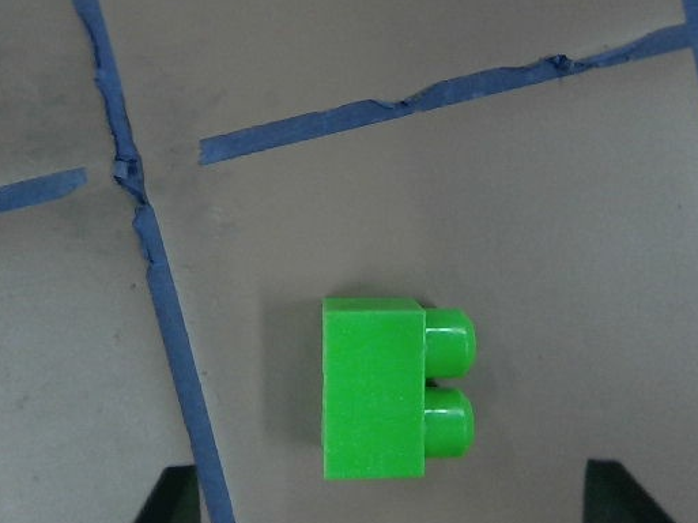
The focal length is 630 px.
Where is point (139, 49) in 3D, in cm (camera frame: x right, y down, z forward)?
(-8.2, -8.3, 24.6)

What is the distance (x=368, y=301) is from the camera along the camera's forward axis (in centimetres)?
24.9

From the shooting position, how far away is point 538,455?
0.270 meters

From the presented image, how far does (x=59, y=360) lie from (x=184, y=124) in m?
0.108

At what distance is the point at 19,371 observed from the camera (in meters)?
0.256

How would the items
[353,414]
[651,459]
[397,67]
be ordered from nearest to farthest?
[353,414] < [397,67] < [651,459]

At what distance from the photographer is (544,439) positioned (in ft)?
0.885

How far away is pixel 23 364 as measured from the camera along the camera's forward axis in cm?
25.6

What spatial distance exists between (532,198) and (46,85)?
0.653 ft

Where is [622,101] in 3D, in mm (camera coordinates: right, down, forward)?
(111, -65, 258)

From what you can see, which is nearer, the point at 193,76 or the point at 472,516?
the point at 193,76

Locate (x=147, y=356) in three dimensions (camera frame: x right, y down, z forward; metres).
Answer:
(-0.082, 0.039, 0.258)

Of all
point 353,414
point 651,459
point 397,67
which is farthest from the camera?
point 651,459

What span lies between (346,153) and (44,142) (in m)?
0.119

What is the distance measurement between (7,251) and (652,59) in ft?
0.890

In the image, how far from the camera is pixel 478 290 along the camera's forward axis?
0.262m

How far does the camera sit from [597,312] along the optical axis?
0.872 ft

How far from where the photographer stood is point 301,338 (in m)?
0.260

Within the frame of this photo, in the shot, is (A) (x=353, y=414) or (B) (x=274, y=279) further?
(B) (x=274, y=279)

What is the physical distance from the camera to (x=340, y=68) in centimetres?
25.1

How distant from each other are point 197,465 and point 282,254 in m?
0.095

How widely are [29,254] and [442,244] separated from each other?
0.166 metres

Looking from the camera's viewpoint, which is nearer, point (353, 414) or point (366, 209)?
point (353, 414)
